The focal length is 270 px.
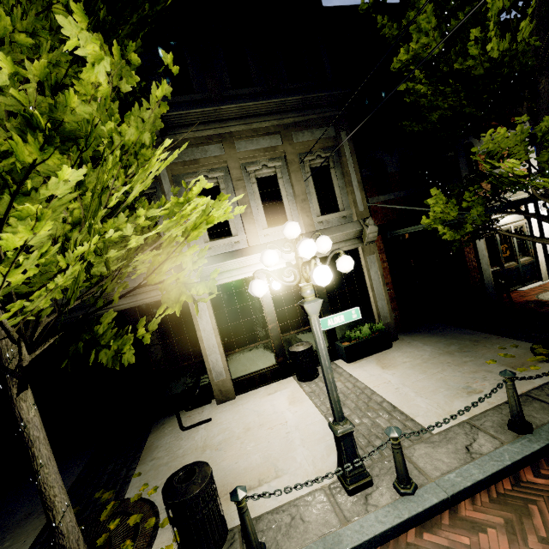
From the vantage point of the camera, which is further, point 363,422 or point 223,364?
point 223,364

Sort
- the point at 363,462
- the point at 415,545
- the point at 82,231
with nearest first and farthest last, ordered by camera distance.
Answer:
the point at 82,231 < the point at 415,545 < the point at 363,462

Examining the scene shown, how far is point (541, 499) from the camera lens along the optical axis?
3135mm

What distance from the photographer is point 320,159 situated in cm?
780

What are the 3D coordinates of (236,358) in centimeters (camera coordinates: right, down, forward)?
(-102, 226, 735)

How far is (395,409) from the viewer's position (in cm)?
511

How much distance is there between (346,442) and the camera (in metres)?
3.68

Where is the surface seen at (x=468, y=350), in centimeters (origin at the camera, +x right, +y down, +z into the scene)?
(464, 181, 656)

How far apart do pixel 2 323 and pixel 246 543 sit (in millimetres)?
3312

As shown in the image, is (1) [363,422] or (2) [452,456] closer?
(2) [452,456]

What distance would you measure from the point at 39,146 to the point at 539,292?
12.9 m

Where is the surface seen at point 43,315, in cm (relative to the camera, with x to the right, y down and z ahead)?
(-254, 45, 301)

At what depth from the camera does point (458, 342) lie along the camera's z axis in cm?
708

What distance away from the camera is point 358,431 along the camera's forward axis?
189 inches

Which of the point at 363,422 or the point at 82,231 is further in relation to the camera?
the point at 363,422

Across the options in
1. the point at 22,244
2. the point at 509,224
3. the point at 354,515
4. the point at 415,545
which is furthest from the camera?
the point at 509,224

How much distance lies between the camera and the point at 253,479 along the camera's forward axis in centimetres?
431

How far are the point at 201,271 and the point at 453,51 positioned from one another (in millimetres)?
5673

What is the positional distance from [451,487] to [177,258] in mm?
4224

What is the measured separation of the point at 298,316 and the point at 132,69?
625cm

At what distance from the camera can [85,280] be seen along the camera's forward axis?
10.9 feet

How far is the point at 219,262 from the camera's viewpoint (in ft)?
22.4

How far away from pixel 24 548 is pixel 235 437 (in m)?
3.39
